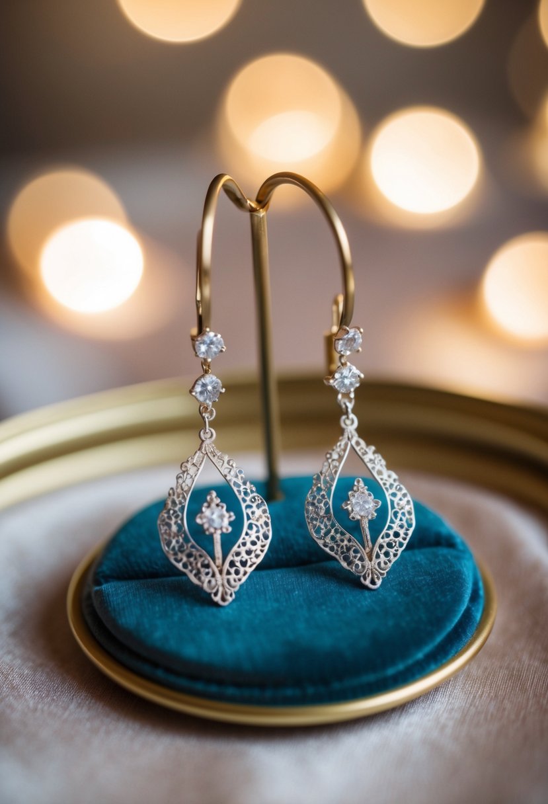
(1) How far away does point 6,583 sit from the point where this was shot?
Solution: 19.1 centimetres.
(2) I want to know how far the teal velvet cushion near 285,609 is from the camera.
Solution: 16.6 centimetres.
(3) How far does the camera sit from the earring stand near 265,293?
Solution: 18.4 centimetres.
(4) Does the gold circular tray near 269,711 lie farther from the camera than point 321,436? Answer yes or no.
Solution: No.
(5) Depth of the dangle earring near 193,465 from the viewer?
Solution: 16.8 centimetres.
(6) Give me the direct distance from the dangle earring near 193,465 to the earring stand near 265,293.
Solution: 3.3 centimetres.
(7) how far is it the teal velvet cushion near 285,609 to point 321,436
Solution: 7.5 centimetres.
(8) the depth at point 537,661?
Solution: 16.9 centimetres.
